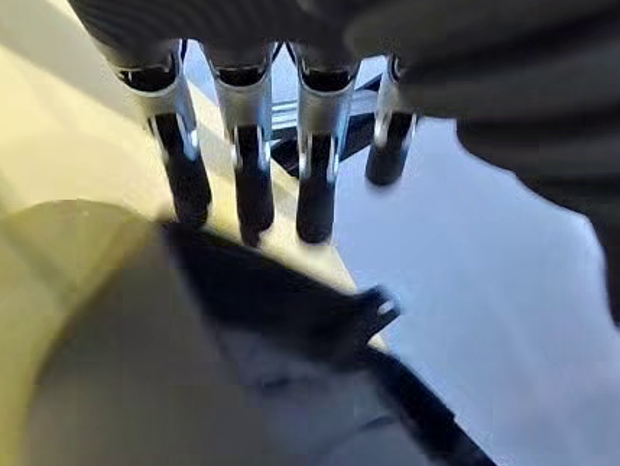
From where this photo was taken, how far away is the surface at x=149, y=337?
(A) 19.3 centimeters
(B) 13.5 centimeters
B

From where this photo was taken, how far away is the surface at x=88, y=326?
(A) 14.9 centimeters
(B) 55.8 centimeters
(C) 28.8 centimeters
A

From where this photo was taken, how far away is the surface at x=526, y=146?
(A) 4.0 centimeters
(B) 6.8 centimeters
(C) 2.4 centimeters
B

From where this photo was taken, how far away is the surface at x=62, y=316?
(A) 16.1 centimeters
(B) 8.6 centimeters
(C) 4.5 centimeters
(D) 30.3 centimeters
A

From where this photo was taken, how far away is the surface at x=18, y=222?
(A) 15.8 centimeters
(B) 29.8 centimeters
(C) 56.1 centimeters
A

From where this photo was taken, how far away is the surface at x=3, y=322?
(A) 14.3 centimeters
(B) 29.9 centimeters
A

